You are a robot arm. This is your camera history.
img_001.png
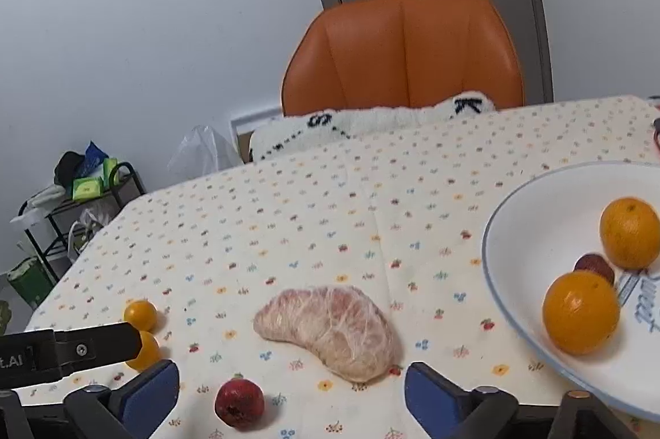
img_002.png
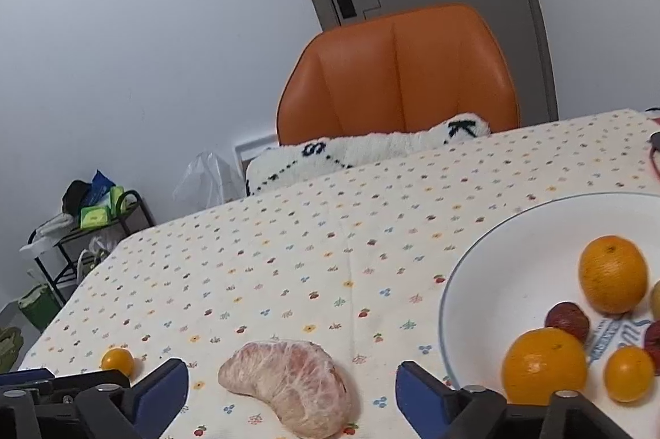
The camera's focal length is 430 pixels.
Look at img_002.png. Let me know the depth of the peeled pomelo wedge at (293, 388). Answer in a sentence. From where the picture was taken, the peeled pomelo wedge at (293, 388) is about 21.9 centimeters away.
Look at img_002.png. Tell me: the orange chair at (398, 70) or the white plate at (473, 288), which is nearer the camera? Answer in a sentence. Of the orange chair at (398, 70) and the white plate at (473, 288), the camera is closer to the white plate.
